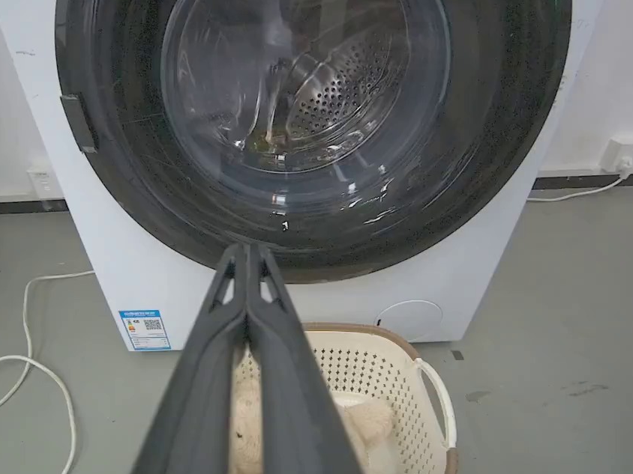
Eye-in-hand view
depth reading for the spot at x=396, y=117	467 millimetres.
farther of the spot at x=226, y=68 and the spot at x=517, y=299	The spot at x=517, y=299.
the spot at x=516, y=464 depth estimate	572 millimetres.
